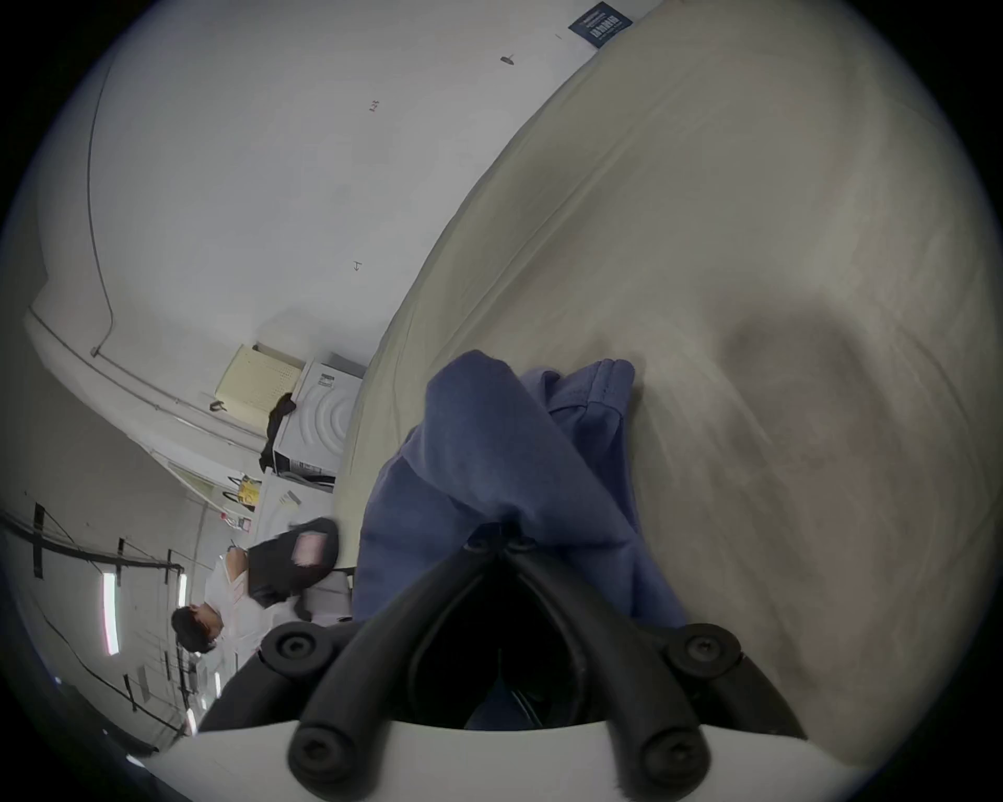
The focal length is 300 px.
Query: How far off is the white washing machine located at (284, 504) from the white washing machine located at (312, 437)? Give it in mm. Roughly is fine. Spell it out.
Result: Three hundred forty-two millimetres
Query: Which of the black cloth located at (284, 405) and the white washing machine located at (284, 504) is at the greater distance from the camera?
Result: The black cloth
